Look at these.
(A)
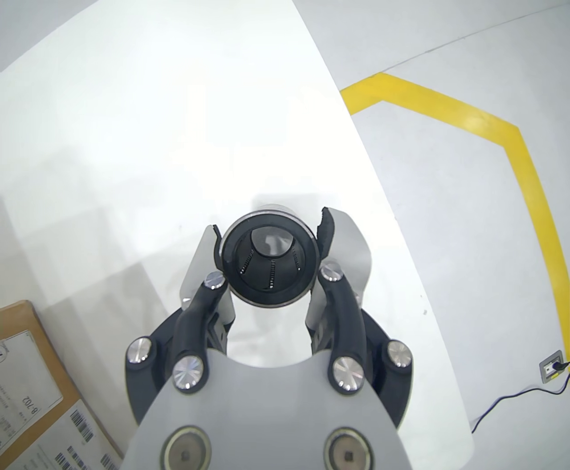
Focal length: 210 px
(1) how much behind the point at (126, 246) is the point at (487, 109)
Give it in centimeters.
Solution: 52.5
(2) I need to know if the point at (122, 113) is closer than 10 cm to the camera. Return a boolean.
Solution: false
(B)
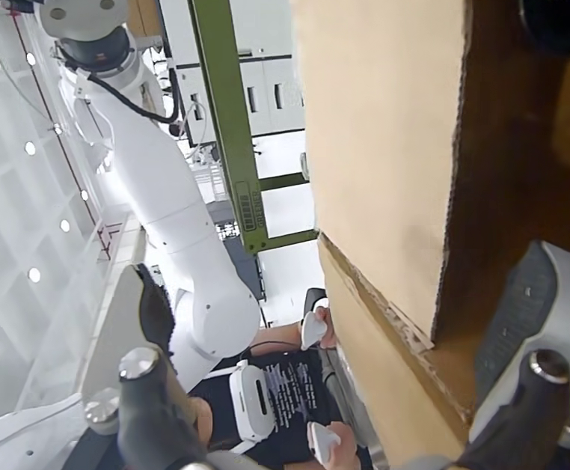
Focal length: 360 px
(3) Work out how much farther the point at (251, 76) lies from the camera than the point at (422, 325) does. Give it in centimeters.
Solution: 158.1
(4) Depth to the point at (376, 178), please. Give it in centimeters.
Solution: 14.0
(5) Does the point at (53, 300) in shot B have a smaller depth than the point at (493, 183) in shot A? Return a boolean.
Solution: false
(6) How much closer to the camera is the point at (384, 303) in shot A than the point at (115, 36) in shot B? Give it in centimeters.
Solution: 16.7
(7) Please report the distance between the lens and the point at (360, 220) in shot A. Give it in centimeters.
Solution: 17.5
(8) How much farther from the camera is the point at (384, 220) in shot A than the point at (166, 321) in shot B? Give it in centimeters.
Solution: 6.1
